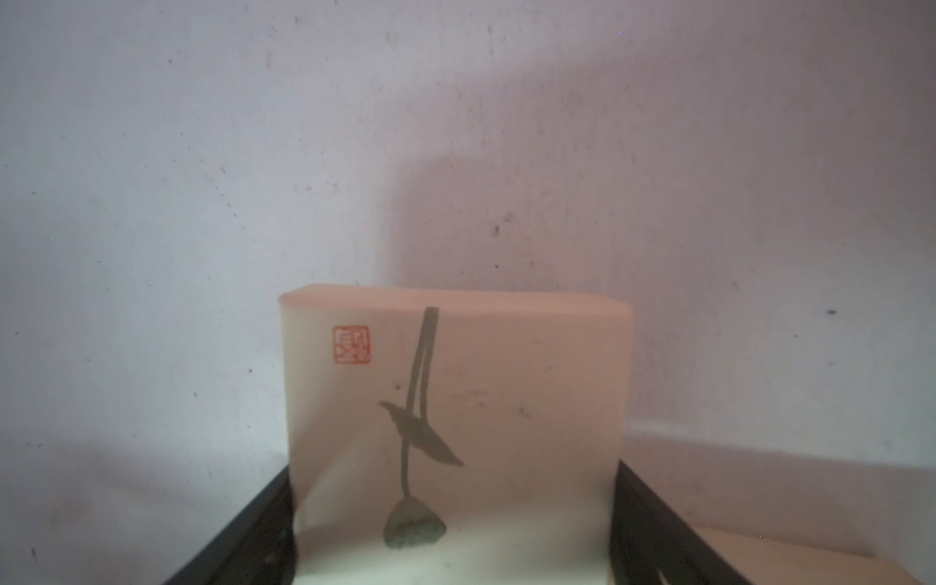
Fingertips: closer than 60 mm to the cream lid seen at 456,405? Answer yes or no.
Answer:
yes
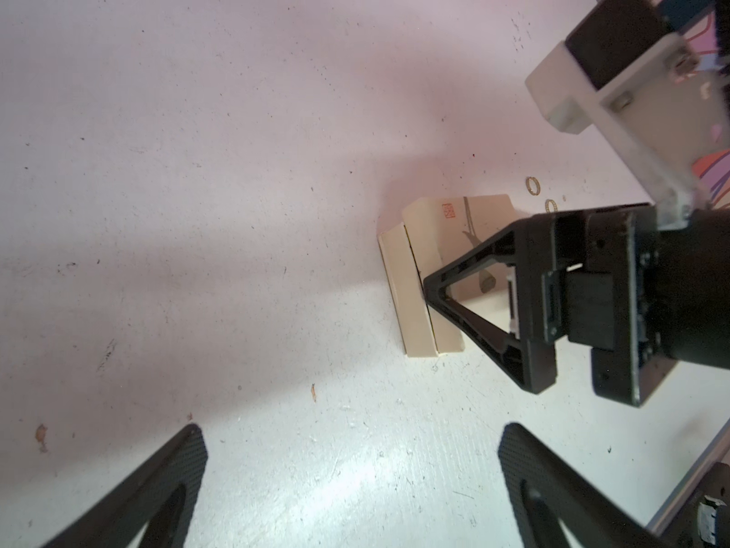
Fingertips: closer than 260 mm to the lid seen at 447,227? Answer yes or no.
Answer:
yes
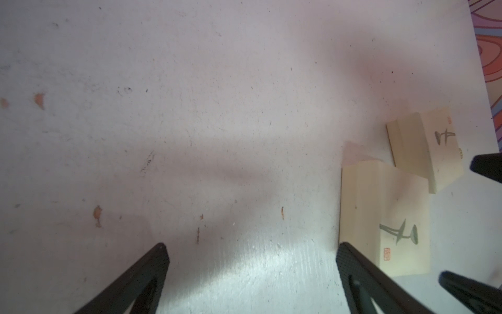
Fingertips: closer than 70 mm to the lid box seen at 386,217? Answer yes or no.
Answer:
no
